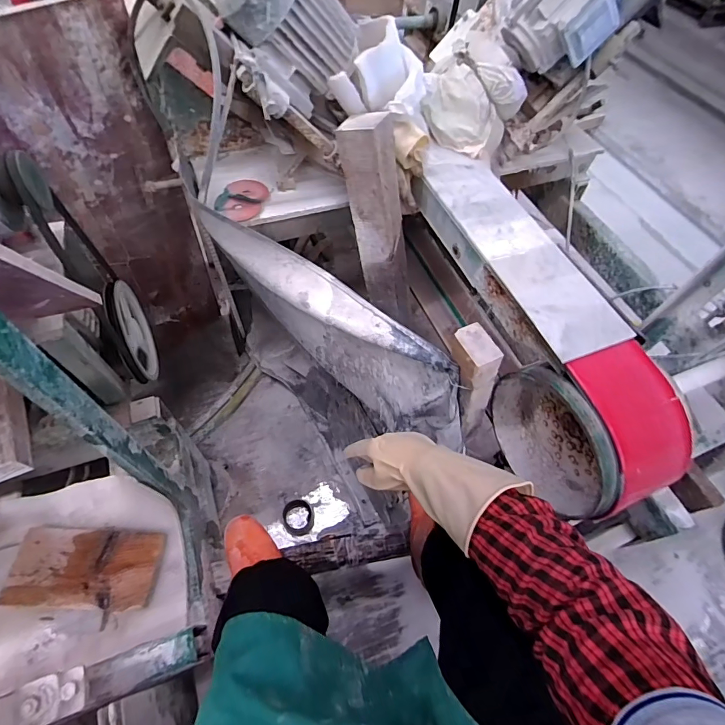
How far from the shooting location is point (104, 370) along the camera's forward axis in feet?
2.364

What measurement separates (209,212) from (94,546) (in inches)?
24.85

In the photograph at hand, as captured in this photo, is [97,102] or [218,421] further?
[218,421]

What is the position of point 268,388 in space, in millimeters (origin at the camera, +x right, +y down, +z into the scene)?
(-312, 85, 1355)

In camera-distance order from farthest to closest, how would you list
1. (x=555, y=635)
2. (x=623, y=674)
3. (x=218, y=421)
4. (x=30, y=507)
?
(x=218, y=421) → (x=30, y=507) → (x=555, y=635) → (x=623, y=674)

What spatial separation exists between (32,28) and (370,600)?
1327 mm

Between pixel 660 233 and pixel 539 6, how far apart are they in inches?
75.72

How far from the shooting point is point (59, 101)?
736mm

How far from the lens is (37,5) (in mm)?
640

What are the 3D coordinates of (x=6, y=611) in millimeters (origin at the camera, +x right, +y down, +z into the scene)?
(-585, 409, 672)

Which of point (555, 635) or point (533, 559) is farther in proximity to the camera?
point (533, 559)

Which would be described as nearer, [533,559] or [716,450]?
[533,559]

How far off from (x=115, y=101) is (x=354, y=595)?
4.038 feet

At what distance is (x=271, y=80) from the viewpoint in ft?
2.197

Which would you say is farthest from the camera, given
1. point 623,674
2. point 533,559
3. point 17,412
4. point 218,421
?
point 218,421

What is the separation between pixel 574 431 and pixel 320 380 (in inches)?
28.93

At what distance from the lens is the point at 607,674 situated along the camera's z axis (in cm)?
26.6

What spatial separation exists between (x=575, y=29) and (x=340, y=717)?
1086 mm

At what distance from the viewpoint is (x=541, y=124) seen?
0.929 metres

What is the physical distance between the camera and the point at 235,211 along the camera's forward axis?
838 millimetres

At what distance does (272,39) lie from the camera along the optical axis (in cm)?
65.4

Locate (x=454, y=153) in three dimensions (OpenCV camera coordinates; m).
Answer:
(0.197, -0.447, 0.875)

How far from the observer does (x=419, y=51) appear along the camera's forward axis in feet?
5.704
